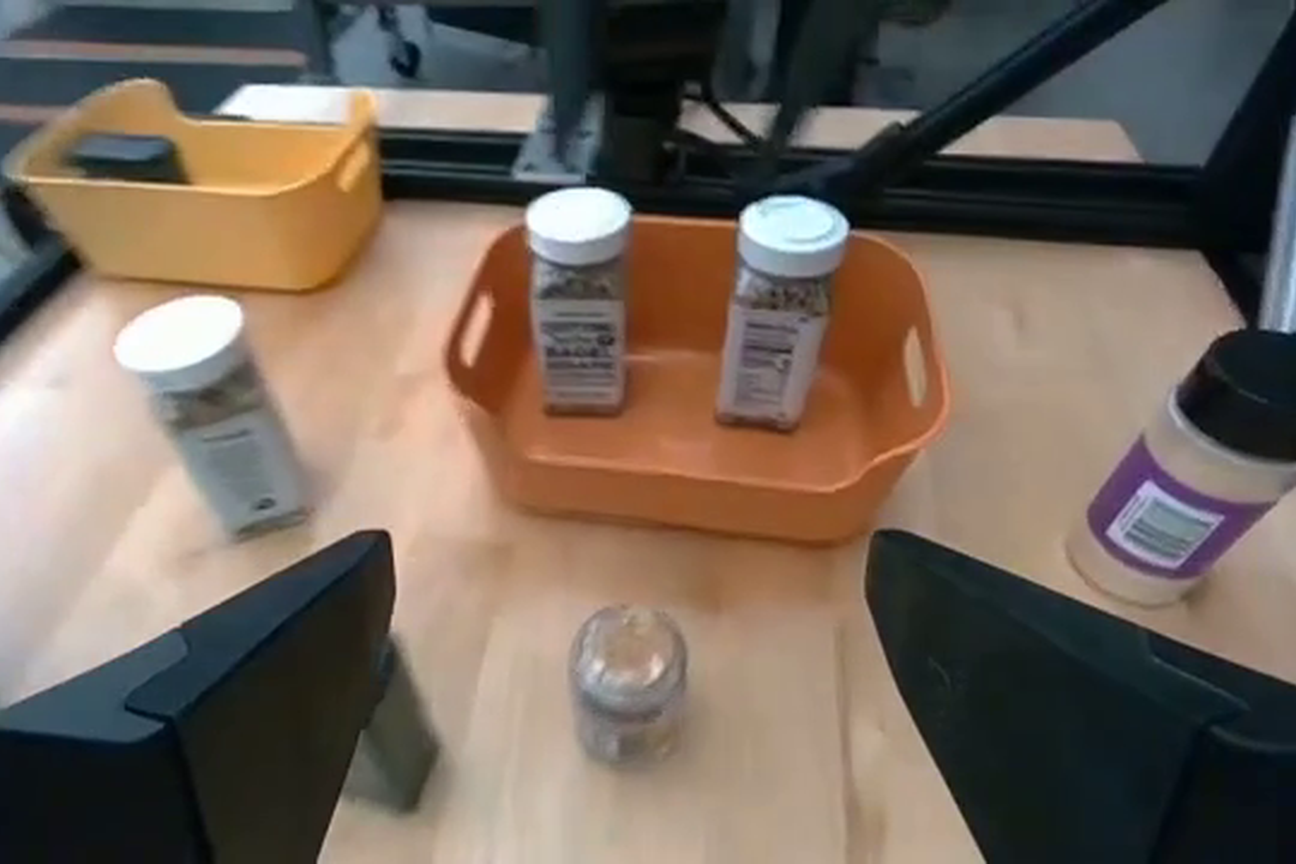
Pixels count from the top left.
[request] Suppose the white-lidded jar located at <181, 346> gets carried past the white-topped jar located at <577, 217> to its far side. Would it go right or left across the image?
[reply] right
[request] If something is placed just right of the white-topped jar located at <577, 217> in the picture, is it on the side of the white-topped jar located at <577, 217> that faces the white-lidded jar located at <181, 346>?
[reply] no
